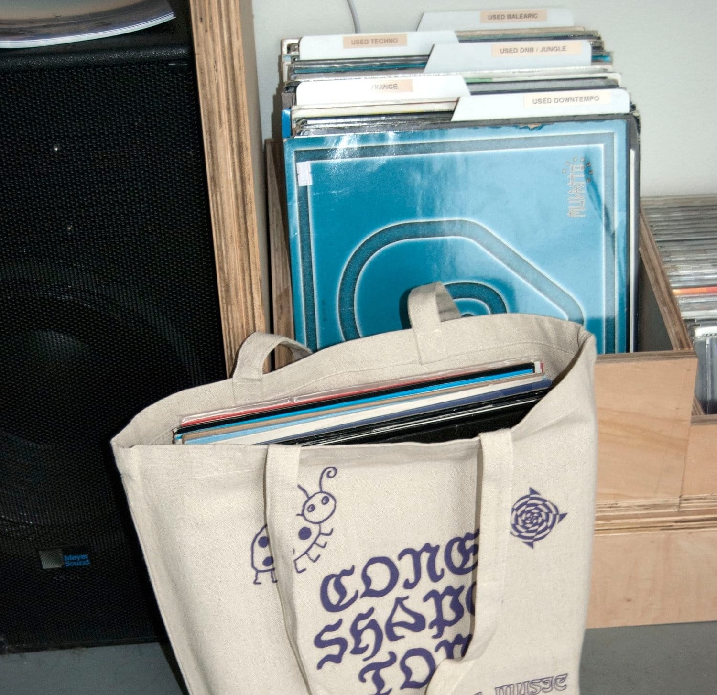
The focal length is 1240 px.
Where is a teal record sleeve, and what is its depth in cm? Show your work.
Location: (465, 224)
Edges: (290, 233), (635, 216)
Apparent size = √((635 - 290)² + (233 - 216)²) = 345 px
True size ≈ 32.3 cm
Depth = focal length · true size / apparent size = 1240 · 32.3 / 345 = 116.1 cm
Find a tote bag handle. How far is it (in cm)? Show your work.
Location: (486, 550)
Edges: (269, 528), (505, 565)
Apparent size = √((505 - 269)² + (565 - 528)²) = 239 px
True size ≈ 18.1 cm
Depth = focal length · true size / apparent size = 1240 · 18.1 / 239 = 93.9 cm
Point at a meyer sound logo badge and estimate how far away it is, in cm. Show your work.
Location: (64, 557)
Edges: (40, 559), (89, 557)
Apparent size = √((89 - 40)² + (559 - 557)²) = 49 px
True size ≈ 4.4 cm
Depth = focal length · true size / apparent size = 1240 · 4.4 / 49 = 111.3 cm
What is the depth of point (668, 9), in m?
1.282
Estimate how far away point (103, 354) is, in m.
1.041
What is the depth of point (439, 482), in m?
0.962
